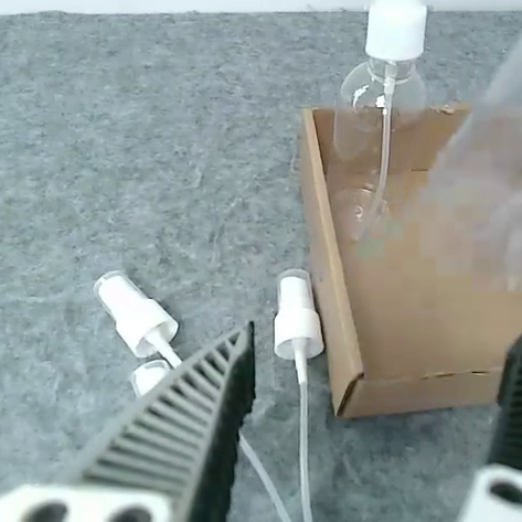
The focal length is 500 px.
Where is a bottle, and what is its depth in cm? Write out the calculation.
Location: (383, 96)
Endpoints: (338, 99), (409, 125)
Span in the image = sqrt((409 - 338)^2 + (125 - 99)^2) = 76 px
Physical span: about 3.8 cm
Depth = focal length * physical span / span in the image = 500 * 3.8 / 76 = 25.0 cm
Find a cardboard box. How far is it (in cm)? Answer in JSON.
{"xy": [419, 337], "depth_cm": 27.3}
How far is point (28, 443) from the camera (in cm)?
22.5
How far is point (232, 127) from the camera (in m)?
0.365
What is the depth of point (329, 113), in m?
0.294
